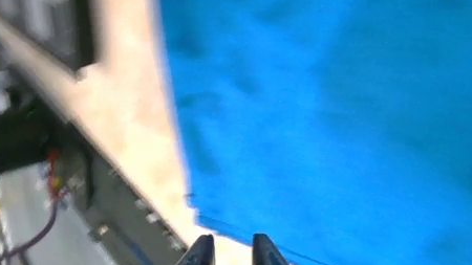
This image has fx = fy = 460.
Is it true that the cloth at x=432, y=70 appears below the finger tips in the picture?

no

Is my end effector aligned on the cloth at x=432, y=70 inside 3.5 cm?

no

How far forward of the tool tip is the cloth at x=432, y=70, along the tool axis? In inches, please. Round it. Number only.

2

